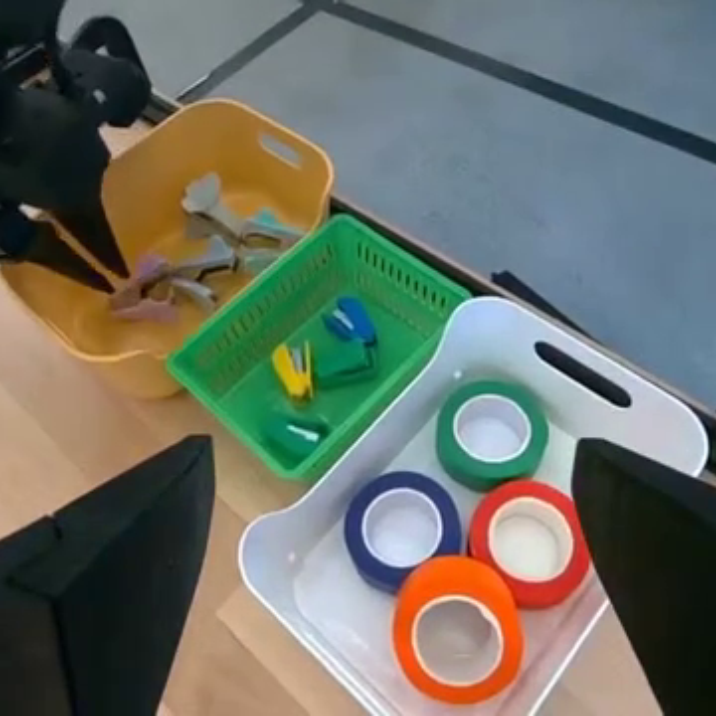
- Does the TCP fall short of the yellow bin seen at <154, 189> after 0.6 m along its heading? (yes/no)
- no
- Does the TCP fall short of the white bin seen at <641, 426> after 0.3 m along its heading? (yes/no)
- no
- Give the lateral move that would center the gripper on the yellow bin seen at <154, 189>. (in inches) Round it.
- 6 in to the left
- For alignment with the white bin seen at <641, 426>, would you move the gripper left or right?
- right
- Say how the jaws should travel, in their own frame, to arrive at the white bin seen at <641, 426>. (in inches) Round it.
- 6 in to the right, 4 in down, 8 in forward
